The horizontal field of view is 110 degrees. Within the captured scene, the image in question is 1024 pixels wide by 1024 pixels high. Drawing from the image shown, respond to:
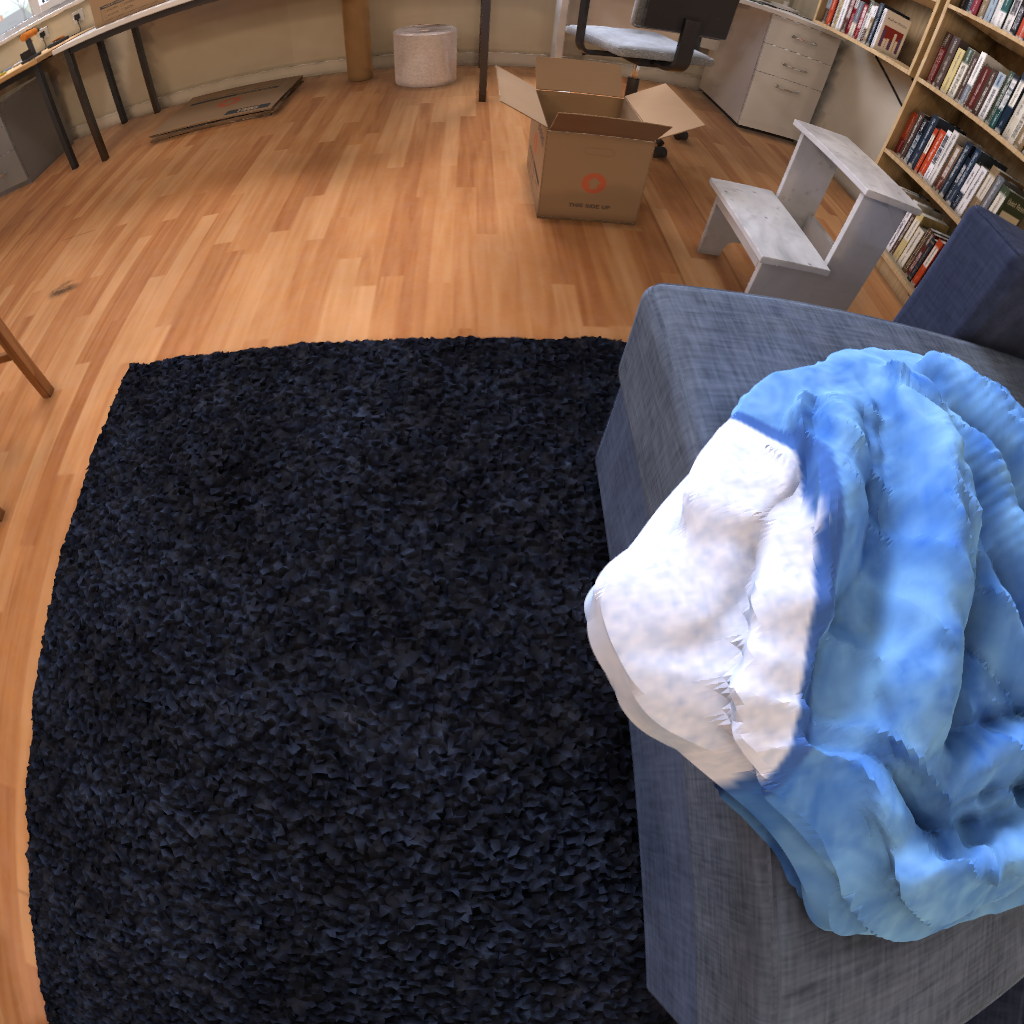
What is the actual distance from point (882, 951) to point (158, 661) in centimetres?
109.1

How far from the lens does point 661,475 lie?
596mm

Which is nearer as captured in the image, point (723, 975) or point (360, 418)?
point (723, 975)

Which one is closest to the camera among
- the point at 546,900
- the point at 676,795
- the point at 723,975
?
the point at 723,975

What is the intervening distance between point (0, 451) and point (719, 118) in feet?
11.096

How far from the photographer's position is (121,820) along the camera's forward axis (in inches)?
24.95

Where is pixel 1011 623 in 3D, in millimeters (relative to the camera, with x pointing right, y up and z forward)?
(375, -84, 267)

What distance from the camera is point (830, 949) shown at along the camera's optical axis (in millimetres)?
278

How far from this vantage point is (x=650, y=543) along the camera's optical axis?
0.383m

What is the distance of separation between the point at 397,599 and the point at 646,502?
1.477 feet

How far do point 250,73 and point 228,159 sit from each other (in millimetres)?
1264

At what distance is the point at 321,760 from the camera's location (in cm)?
73.5

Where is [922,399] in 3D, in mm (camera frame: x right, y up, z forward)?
(361, 99, 363)

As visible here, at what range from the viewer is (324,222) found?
139.0 cm

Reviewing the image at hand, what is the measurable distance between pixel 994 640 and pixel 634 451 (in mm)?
536

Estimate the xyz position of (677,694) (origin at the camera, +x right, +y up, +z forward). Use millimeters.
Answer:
(108, -119, 322)

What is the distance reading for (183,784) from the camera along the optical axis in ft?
2.247

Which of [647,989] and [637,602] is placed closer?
[637,602]

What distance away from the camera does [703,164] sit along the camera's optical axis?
5.828 ft

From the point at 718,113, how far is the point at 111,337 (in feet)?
9.925

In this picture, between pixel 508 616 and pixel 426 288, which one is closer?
pixel 508 616

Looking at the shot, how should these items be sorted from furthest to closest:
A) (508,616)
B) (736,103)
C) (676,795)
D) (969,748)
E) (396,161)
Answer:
(736,103) > (396,161) > (508,616) > (676,795) > (969,748)

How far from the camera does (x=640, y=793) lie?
27.11 inches
